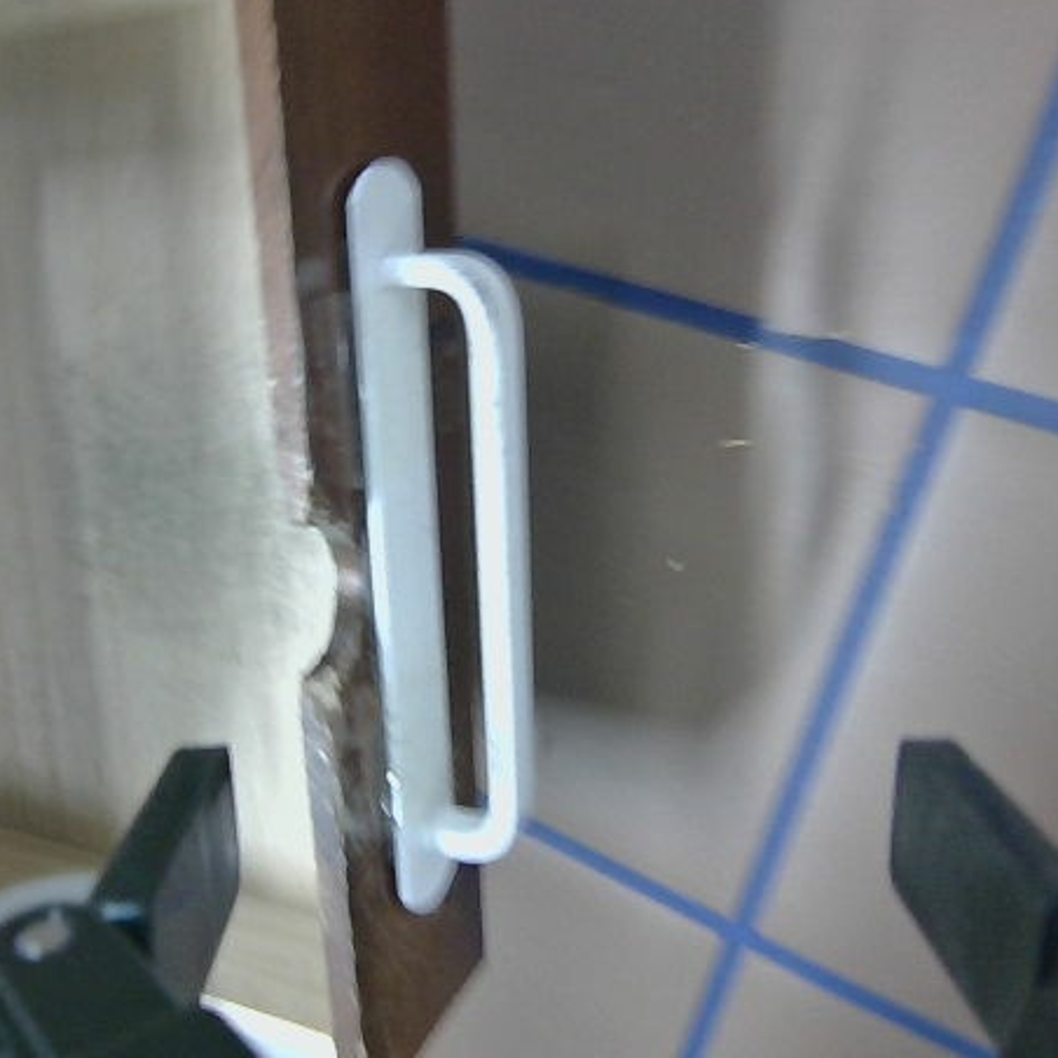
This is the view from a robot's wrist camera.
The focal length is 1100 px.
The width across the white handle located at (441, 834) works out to 39 mm.
